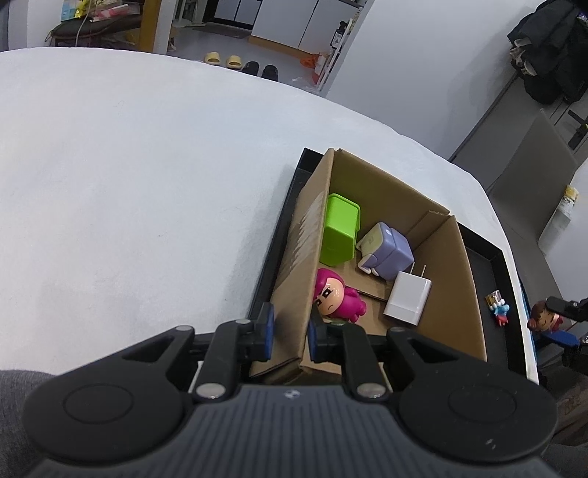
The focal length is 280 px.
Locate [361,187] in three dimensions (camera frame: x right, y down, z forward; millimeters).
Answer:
(68, -58, 255)

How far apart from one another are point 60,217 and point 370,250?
1.027 feet

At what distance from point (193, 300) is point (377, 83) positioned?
4.766ft

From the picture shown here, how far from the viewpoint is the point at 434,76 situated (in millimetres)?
1095

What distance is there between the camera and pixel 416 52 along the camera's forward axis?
3.341 feet

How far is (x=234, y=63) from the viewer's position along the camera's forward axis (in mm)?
1447

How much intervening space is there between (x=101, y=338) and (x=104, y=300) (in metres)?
0.031

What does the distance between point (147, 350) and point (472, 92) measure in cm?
171.2

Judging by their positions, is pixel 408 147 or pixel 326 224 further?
pixel 408 147

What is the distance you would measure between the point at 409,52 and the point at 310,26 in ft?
4.127

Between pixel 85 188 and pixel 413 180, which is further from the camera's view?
pixel 413 180

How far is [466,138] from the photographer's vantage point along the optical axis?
132.3cm

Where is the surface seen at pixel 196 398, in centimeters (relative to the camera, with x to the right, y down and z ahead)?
(-2.3, 3.7, 5.7)

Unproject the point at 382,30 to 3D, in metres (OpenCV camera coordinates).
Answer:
(0.446, -1.055, 0.971)

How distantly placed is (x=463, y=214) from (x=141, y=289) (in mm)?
544

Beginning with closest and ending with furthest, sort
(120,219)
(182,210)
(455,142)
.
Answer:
(120,219), (182,210), (455,142)

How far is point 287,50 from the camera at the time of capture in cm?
198.1

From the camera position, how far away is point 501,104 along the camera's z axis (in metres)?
1.035

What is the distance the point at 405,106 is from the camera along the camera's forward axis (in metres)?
1.280

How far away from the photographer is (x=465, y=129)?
127.7cm

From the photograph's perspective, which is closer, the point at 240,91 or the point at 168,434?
the point at 168,434

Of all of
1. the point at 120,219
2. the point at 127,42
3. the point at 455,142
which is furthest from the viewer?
the point at 455,142

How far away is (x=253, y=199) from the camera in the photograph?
295 millimetres
